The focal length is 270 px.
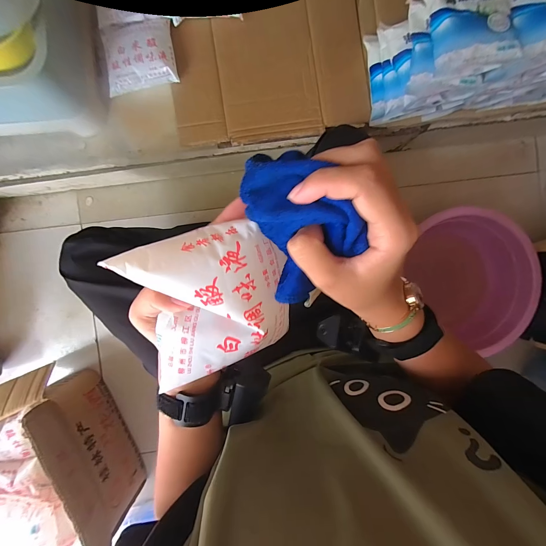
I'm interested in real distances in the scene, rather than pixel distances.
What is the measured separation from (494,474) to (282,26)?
2.379 feet

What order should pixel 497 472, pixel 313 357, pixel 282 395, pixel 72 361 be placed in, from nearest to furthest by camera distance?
pixel 497 472, pixel 282 395, pixel 313 357, pixel 72 361

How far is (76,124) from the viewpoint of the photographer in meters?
0.528

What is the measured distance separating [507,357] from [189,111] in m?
1.087

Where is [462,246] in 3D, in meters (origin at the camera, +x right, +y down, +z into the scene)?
(0.489, -0.067, 0.707)

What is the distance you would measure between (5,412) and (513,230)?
1147mm

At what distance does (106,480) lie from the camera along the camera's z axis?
22.51 inches

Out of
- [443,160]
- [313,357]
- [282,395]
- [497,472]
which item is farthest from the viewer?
[443,160]

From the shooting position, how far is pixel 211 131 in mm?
543

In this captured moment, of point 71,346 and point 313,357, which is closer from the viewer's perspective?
point 313,357

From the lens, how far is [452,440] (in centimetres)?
18.5

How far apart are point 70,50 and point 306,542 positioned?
2.372 ft

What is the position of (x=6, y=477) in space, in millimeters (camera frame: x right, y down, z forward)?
(-487, 374, 502)

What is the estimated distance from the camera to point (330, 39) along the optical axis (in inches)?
21.47

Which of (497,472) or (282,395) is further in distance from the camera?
(282,395)

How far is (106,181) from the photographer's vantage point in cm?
64.2

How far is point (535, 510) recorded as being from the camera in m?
0.140

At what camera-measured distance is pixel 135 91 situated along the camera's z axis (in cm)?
53.0

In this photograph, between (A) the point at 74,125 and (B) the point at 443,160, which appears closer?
(A) the point at 74,125

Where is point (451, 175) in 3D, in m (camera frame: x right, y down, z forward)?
(0.488, -0.268, 0.751)

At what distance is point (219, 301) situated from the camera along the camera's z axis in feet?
0.589

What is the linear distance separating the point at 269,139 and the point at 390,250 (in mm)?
467

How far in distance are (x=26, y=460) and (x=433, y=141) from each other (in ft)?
3.673
